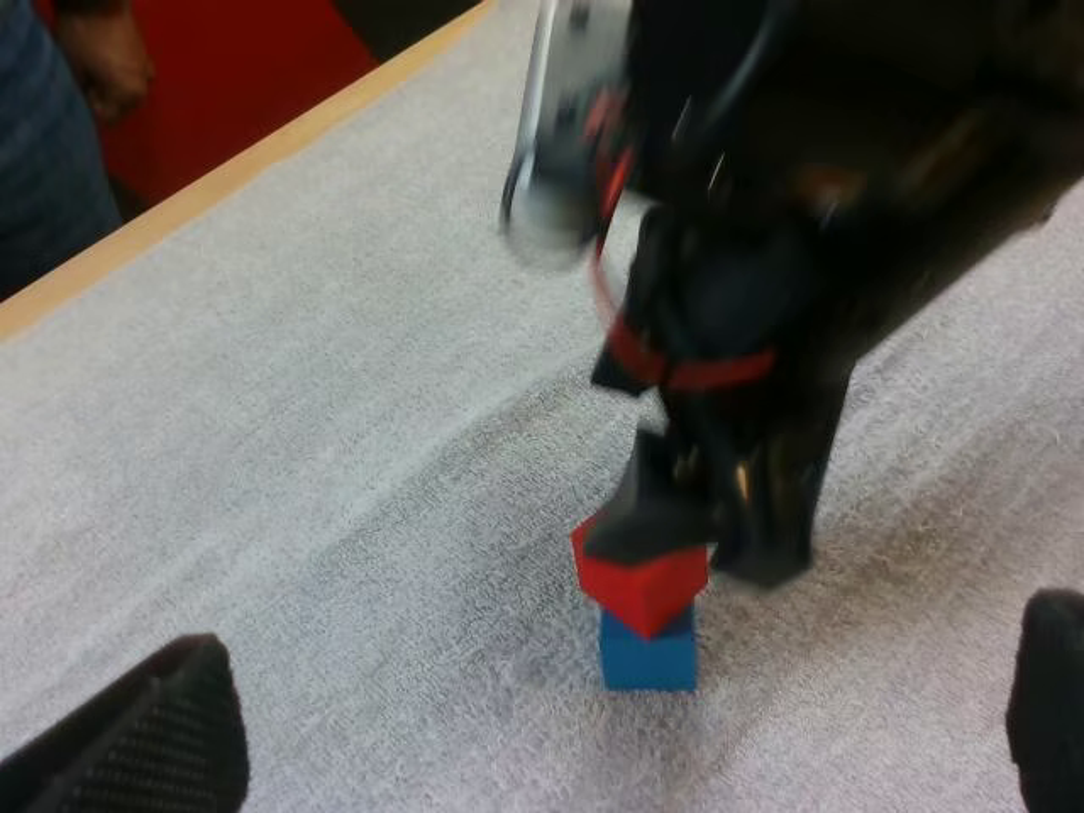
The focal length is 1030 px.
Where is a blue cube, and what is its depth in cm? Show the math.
Pixel: (637, 664)
Edge pixels: (600, 648), (695, 648)
Apparent size = 695 - 600 = 95 px
Actual size ≈ 3.9 cm
Depth = focal length × actual size / apparent size = 1030 × 3.9 / 95 = 42.3 cm
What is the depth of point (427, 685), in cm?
46.2
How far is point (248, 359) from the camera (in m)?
0.621
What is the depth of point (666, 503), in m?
0.293
